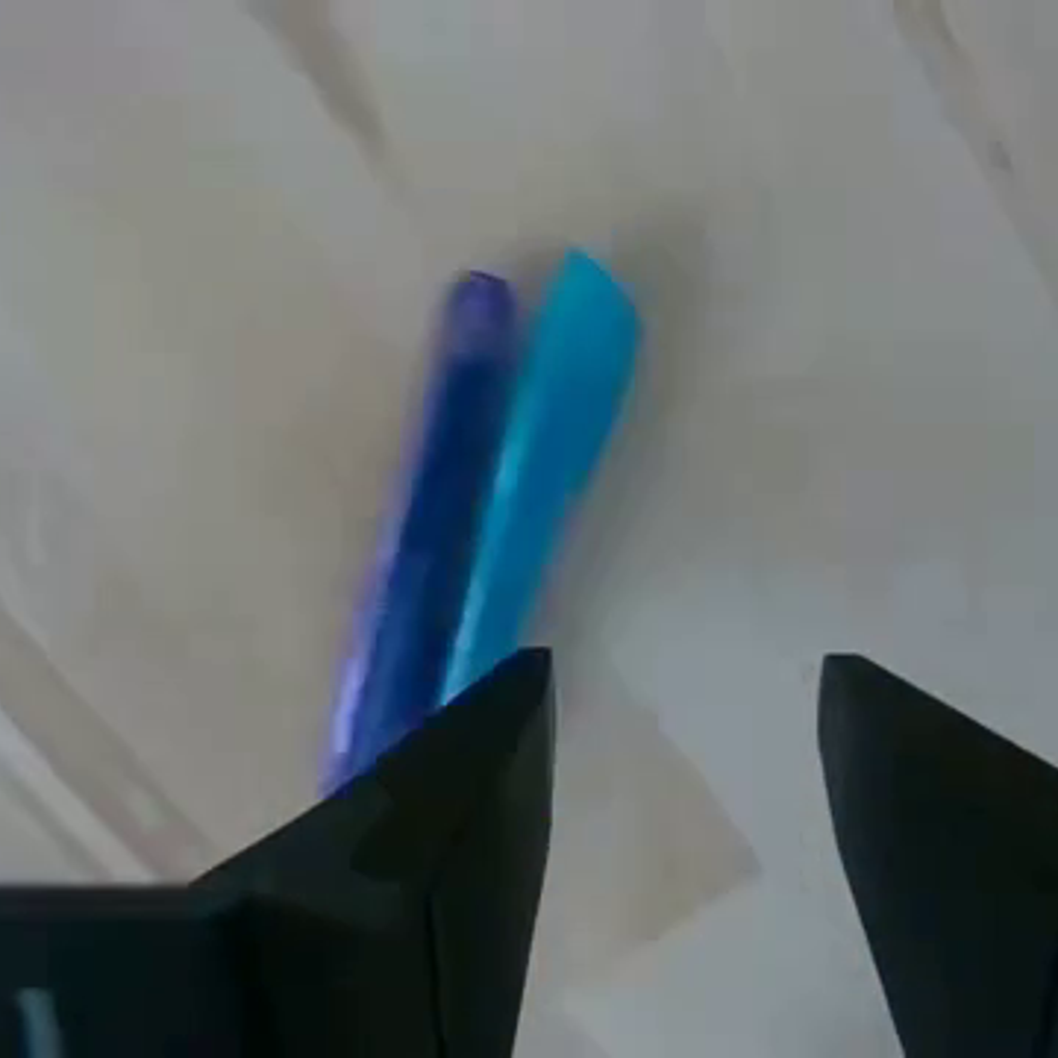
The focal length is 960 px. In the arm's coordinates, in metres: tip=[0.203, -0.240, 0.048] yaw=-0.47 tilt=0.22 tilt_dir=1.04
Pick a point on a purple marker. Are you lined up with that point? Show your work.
Purple marker: at (421, 486)
Spot straight below the gripper: (675, 617)
Error right in the image ≈ -0.039 m
Error up in the image ≈ 0.023 m
Image right, in the arm's axes = (cos(yaw), sin(yaw)) = (cos(-0.47), sin(-0.47)) = (0.892, -0.453)
Image up, in the arm's axes = (-sin(yaw), cos(yaw)) = (0.453, 0.892)
Move = error right × image right + error up × image up = -0.039 × (0.892, -0.453) + 0.023 × (0.453, 0.892) = (-0.024, 0.038) m
Goal = tip + move = (0.203, -0.240) + (-0.024, 0.038) = (0.179, -0.202) m
Length of the move = √((-0.024)² + 0.038²) = 0.045 m
Lined up (within 0.02 m)? 0.045 ≥ 0.02, so no
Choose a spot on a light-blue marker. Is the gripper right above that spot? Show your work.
Light-blue marker: at (548, 442)
Spot straight below the gripper: (675, 617)
Error right in the image ≈ -0.019 m
Error up in the image ≈ 0.029 m
Image right, in the arm's axes = (cos(yaw), sin(yaw)) = (cos(-0.47), sin(-0.47)) = (0.892, -0.453)
Image up, in the arm's axes = (-sin(yaw), cos(yaw)) = (0.453, 0.892)
Move = error right × image right + error up × image up = -0.019 × (0.892, -0.453) + 0.029 × (0.453, 0.892) = (-0.004, 0.034) m
Goal = tip + move = (0.203, -0.240) + (-0.004, 0.034) = (0.199, -0.206) m
Length of the move = √((-0.004)² + 0.034²) = 0.034 m
Lined up (within 0.02 m)? 0.034 ≥ 0.02, so no
